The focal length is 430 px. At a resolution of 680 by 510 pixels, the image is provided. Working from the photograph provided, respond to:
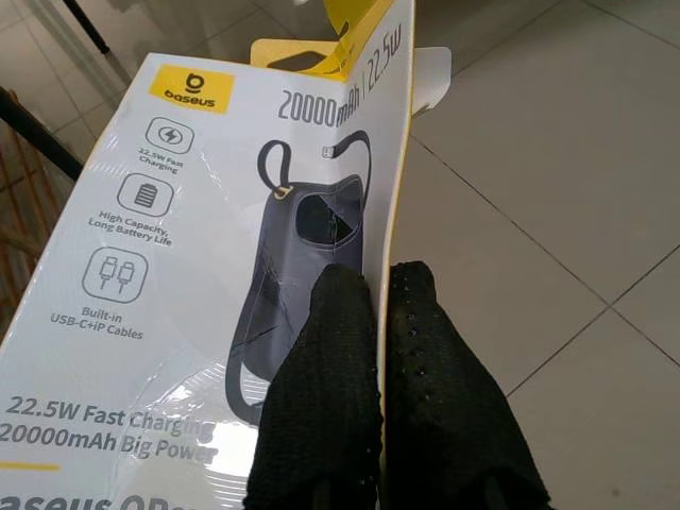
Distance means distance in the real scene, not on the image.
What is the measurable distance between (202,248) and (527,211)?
74.1 centimetres

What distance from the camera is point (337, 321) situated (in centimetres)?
6.8

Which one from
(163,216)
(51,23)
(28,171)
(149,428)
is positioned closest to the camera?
(149,428)

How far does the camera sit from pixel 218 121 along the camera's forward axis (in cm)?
14.0

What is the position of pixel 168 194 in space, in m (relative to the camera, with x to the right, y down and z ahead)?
(-0.050, -0.017, 0.126)

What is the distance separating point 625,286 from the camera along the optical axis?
68.0cm

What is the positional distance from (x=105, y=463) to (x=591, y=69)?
1028mm

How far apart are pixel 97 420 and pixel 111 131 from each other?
85mm

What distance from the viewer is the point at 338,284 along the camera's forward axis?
76 millimetres

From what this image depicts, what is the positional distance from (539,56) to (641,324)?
0.56 m

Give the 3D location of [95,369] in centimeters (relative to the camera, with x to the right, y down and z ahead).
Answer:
(-5.7, 2.8, 10.2)

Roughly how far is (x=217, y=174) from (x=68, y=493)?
88 mm

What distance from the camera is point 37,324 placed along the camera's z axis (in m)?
0.10

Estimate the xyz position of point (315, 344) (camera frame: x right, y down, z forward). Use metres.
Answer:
(-0.003, 0.014, 0.064)

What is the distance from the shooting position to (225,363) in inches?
4.22

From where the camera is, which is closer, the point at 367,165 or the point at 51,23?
the point at 367,165

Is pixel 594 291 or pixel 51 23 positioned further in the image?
pixel 51 23

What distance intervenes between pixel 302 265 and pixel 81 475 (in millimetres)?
68

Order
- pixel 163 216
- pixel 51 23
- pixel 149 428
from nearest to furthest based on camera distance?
pixel 149 428 → pixel 163 216 → pixel 51 23

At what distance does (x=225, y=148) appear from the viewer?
137 mm

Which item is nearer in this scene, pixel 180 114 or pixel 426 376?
pixel 426 376

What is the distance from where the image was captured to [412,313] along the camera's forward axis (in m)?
0.07

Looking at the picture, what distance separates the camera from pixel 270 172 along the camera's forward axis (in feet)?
0.44
